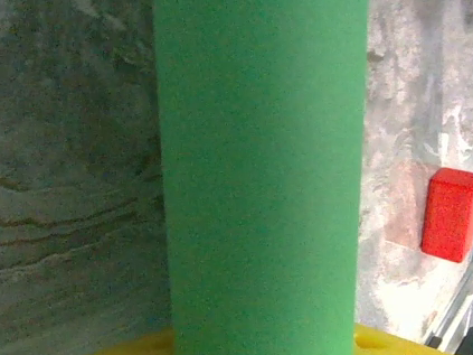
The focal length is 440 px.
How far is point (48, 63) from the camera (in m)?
0.080
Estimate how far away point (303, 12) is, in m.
0.043
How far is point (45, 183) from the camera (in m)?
0.085
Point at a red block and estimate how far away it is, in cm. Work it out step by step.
Pixel: (455, 190)
Edge pixels: (444, 258), (459, 170)
Size in the image = √((459 − 444)² + (258 − 170)²) = 89 px
Actual size ≈ 6.4 cm
Distance from the camera = focal length × actual size ÷ size in the image = 440 × 6.4 ÷ 89 = 31.6 cm
